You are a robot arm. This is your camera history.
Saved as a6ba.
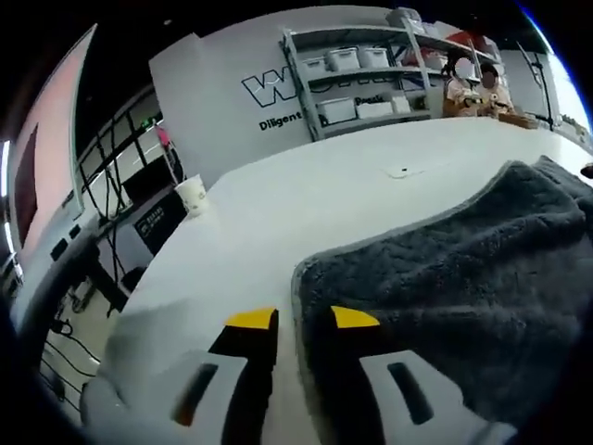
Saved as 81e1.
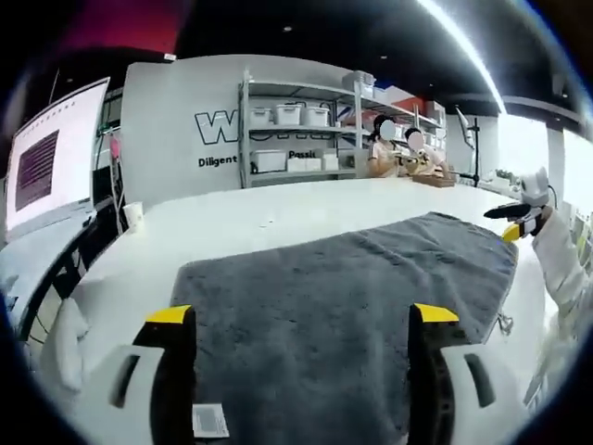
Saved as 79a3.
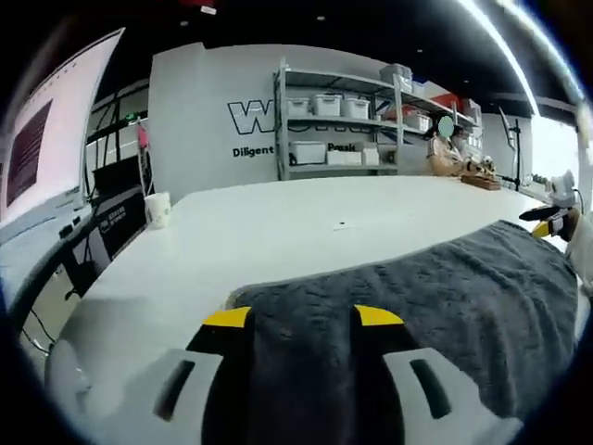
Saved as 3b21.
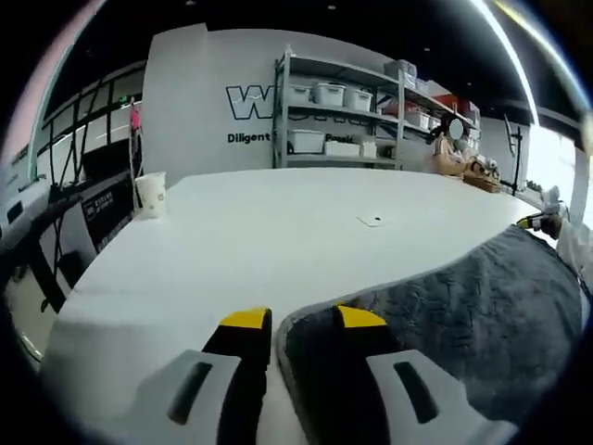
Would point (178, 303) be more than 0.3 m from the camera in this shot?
No
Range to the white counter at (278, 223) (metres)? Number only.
0.305
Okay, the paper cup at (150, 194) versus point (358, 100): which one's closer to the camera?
paper cup at (150, 194)
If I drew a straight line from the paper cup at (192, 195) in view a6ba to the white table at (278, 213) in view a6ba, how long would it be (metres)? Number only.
0.237
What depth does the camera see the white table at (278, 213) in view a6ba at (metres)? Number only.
0.286
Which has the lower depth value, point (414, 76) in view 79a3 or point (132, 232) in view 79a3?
point (132, 232) in view 79a3
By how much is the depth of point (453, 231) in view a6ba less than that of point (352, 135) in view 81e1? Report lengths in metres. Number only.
2.914
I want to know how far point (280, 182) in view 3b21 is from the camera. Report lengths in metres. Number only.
0.579
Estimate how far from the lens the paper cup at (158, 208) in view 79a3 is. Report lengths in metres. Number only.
0.385
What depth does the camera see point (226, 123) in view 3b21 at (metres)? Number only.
2.064
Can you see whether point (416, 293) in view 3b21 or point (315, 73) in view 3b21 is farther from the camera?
point (315, 73) in view 3b21
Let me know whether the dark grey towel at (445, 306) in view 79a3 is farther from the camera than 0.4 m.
No
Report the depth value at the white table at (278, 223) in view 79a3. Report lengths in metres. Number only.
0.406
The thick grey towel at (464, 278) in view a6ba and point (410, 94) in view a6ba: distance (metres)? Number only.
3.119
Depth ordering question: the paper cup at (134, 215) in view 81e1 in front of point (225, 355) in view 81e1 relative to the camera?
No
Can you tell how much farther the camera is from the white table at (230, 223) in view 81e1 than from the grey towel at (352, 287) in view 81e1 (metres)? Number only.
0.265
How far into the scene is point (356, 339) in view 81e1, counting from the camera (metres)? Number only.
0.158
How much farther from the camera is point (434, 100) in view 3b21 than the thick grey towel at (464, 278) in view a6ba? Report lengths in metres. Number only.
2.005
